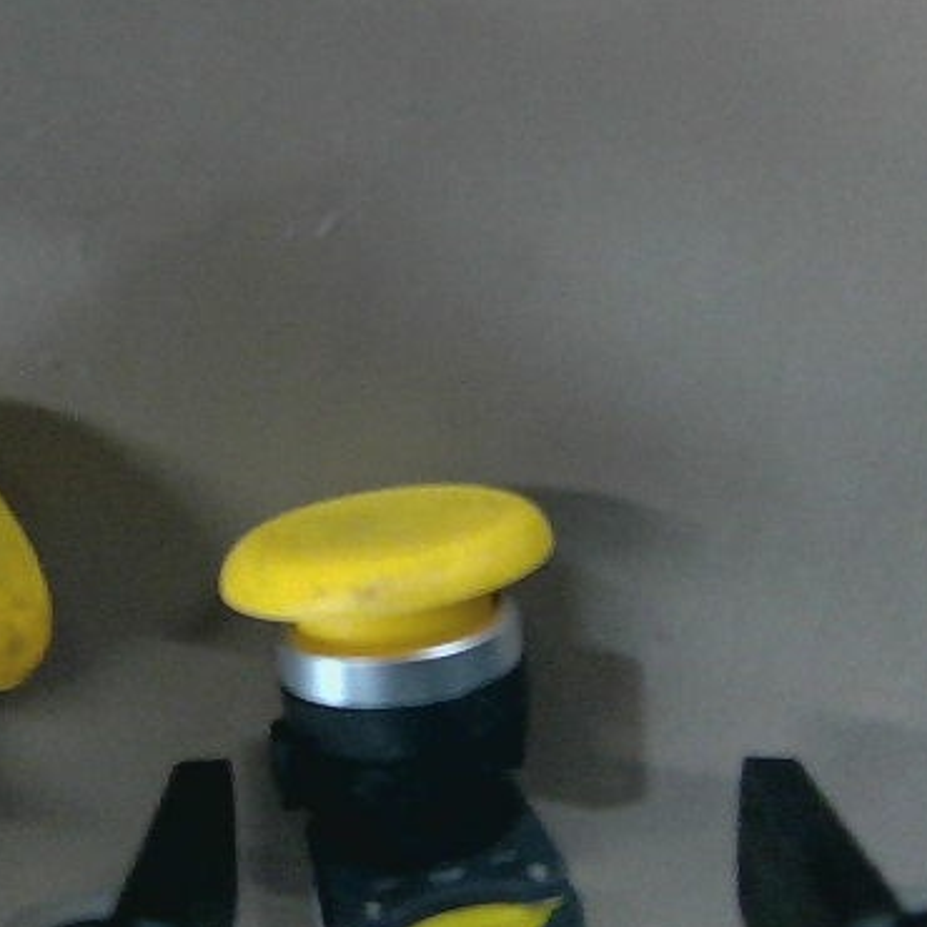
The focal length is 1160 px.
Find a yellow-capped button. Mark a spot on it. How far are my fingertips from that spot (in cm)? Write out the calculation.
Where the fingertips would meet: at (497, 801), depth ≈ 16.0 cm
Yellow-capped button: at (387, 569), depth ≈ 12.7 cm
Ahead = object depth − fingertip depth = 12.7 − 16.0 = -3.3 cm
Right of the fingertips ≈ -1.5 cm
Down from the fingertips ≈ -3.8 cm
Distance = √(ahead² + right² + down²) = √((-3.3)² + (-1.5)² + (-3.8)²) = 5.3 cm
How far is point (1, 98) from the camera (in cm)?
14.4
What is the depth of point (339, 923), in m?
0.13
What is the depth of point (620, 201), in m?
0.16
